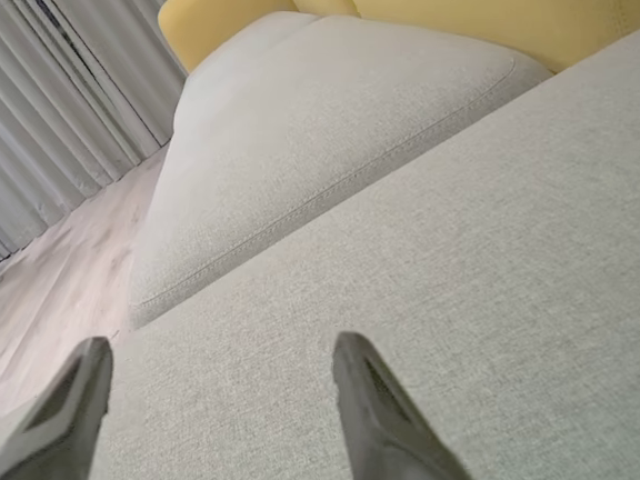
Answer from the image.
Under 2 m from the camera, the spot at pixel (142, 101)?
No.
Give me the range from the camera to the spot at pixel (157, 6). (in m)
3.394 m.
please estimate depth for the spot at pixel (397, 266)
(in m)
0.321 m.
Pick the nearer of the spot at pixel (110, 48) and the spot at pixel (319, 56).
The spot at pixel (319, 56).
If you measured from the camera, would the spot at pixel (168, 405) or the spot at pixel (560, 52) be closer?
The spot at pixel (168, 405).
Please estimate how far the spot at pixel (110, 48) lies from the spot at pixel (157, 6). (in m)
0.385 m.
